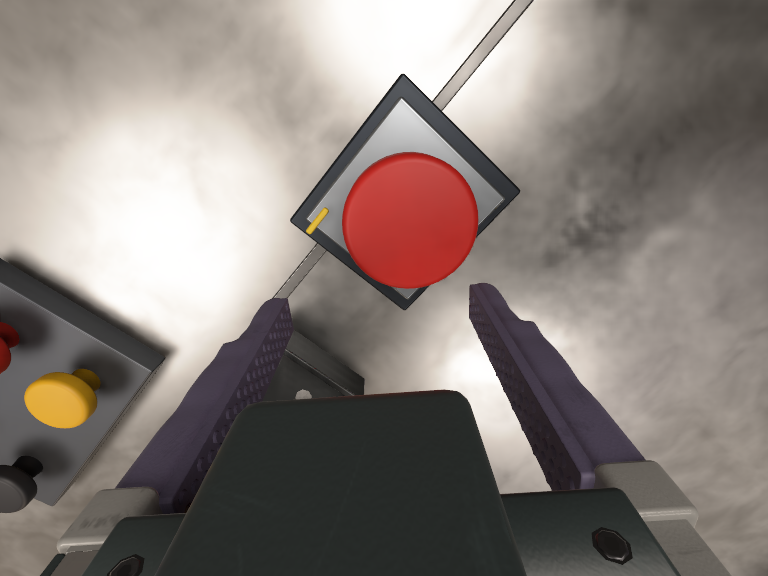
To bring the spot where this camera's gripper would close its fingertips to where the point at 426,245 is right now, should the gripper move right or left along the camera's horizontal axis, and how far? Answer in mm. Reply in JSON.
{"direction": "right", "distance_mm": 23}

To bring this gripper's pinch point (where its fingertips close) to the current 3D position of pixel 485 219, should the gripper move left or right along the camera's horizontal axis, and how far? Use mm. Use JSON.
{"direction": "right", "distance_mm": 65}

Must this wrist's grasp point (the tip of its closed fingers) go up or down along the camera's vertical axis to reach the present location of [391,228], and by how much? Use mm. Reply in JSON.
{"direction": "up", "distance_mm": 38}

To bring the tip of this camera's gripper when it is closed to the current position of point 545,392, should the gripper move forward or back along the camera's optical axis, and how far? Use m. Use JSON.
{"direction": "back", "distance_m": 0.074}

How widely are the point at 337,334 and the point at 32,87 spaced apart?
281 mm

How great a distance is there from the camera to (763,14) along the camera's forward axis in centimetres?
24.3

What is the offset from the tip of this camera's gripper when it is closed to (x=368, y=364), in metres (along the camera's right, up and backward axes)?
(-0.012, -0.063, -0.177)

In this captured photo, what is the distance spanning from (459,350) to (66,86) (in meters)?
0.36

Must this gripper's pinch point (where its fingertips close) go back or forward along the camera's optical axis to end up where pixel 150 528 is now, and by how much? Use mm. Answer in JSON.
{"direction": "back", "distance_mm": 111}

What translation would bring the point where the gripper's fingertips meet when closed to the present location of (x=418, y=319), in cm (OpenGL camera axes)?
(3.3, -1.9, -15.9)

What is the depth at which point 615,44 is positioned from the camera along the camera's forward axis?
24.9cm

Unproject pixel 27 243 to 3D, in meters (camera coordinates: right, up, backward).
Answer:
(-0.287, 0.036, -0.297)

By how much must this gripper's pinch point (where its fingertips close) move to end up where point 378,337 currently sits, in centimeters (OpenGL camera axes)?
(-0.3, -3.6, -16.6)

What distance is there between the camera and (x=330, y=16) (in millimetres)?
241

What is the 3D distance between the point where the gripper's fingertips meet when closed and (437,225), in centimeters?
5.0

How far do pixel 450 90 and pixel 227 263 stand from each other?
0.22 m

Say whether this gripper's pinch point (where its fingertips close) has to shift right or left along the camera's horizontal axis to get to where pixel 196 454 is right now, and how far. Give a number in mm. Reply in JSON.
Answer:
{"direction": "left", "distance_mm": 41}

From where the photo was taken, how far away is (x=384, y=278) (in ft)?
0.63

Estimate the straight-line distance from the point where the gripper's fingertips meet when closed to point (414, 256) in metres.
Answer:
0.04

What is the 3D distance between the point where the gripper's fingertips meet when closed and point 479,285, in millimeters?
45
